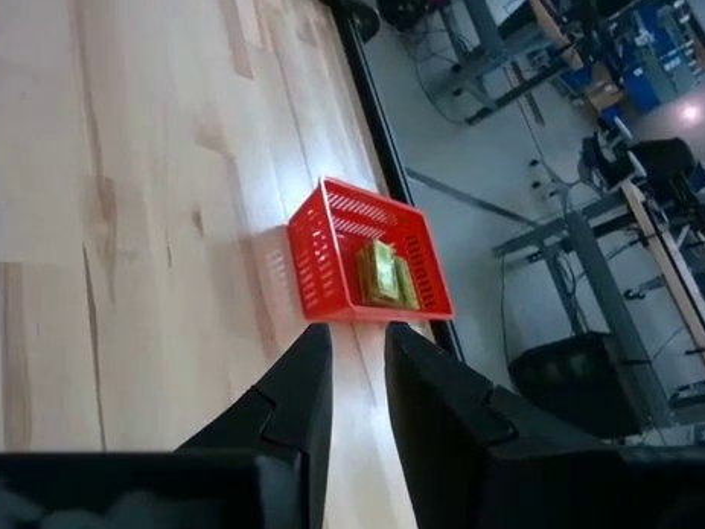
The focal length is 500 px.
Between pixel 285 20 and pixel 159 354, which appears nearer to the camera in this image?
pixel 159 354

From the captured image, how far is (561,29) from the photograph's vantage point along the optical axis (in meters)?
3.136

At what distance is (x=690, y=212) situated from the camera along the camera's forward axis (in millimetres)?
2946

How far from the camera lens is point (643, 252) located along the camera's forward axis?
2.849 metres

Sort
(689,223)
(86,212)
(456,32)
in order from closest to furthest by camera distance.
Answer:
(86,212)
(689,223)
(456,32)

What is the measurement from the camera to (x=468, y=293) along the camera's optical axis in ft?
9.066

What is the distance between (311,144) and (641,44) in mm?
4360

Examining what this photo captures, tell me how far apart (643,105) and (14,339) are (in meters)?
4.603

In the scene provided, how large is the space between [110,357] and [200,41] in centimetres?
30.1

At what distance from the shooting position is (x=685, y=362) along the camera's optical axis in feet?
8.515

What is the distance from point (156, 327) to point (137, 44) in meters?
0.228

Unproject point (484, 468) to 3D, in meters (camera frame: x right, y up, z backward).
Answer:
(0.016, -0.024, -0.060)

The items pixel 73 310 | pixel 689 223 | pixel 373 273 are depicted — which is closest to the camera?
pixel 73 310

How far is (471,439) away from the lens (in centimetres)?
6.3

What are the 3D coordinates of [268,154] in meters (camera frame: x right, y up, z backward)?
(-0.076, 0.099, -0.446)

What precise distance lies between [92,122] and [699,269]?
349.6 cm

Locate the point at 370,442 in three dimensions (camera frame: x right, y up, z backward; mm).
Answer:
(14, -144, -401)

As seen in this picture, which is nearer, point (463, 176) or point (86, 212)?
point (86, 212)

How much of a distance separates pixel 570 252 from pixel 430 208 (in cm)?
104.3

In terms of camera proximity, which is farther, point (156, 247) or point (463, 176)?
point (463, 176)

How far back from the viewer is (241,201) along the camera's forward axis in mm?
394

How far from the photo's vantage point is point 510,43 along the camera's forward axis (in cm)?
313.7

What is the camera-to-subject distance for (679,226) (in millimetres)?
2931
